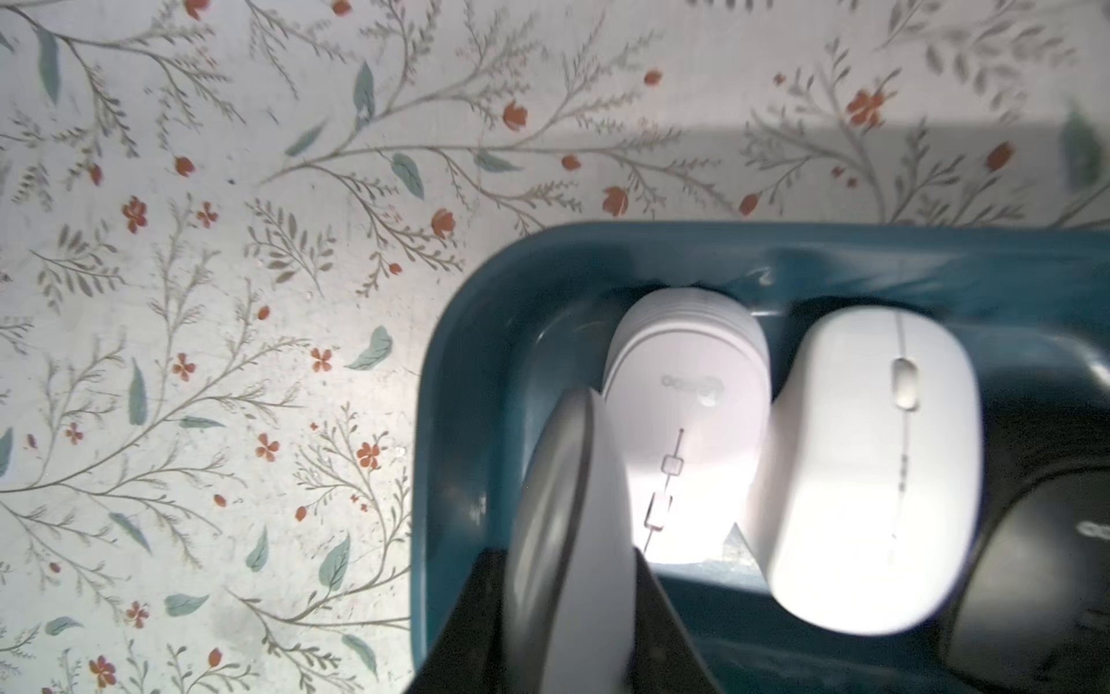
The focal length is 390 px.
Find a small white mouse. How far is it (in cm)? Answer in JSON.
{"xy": [861, 509], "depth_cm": 12.1}
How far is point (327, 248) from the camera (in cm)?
18.7
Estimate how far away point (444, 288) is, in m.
0.18
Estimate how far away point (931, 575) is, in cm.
12.1
